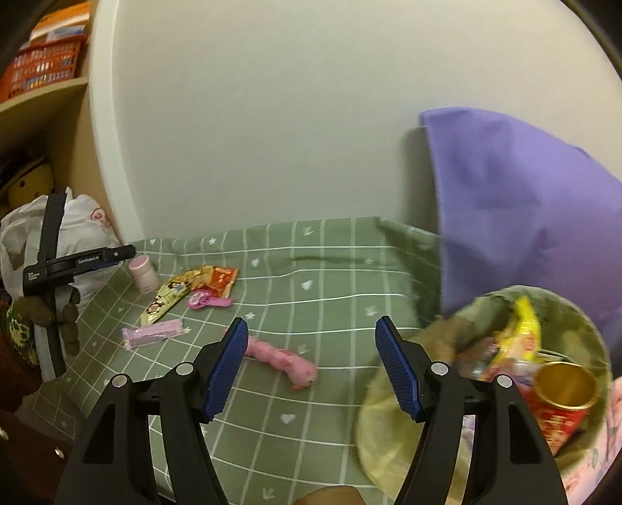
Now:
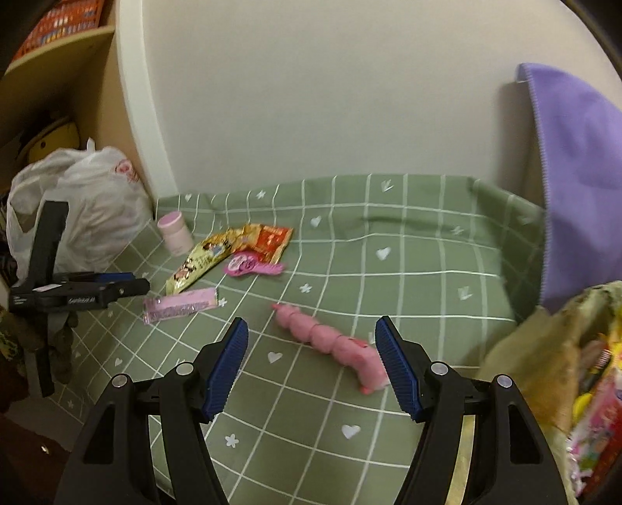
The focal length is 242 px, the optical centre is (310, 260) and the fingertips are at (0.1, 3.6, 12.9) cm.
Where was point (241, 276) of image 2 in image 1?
[200, 308]
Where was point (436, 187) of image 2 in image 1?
[347, 228]
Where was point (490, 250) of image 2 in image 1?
[399, 274]
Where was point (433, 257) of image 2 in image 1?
[345, 285]
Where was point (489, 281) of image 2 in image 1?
[394, 299]
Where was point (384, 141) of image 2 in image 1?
[305, 194]
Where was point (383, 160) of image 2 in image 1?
[305, 210]
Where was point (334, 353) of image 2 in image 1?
[270, 362]
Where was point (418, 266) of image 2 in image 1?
[334, 293]
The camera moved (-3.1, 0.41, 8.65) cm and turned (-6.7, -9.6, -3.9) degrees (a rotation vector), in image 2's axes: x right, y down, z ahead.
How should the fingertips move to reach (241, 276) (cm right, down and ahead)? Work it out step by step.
In image 1: (200, 308)
Lens distortion: small
Without the rotation = (200, 308) rotated by (6.7, 9.6, 3.9) degrees = (245, 271)
Disparity in y = 271 - 276 = -5 px, too small to triangulate
Estimated depth ≈ 33.1 cm
Right of the camera ≈ -9.8 cm
Down from the camera ≈ 2.2 cm
From the fingertips = (right, down, depth) - fingertips = (-9.8, 2.2, 33.1) - (0.1, 3.6, 12.9) = (-9.9, -1.4, 20.2) cm
Between the fingers? no
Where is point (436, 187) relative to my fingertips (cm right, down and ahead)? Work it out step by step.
In image 1: (347, 228)
Lens distortion: too large to triangulate
Estimated depth ≈ 25.3 cm
Right of the camera ≈ 15.1 cm
Down from the camera ≈ -8.8 cm
From the fingertips = (right, down, depth) - fingertips = (15.1, -8.8, 25.3) - (0.1, 3.6, 12.9) = (15.0, -12.4, 12.4) cm
Between the fingers? no
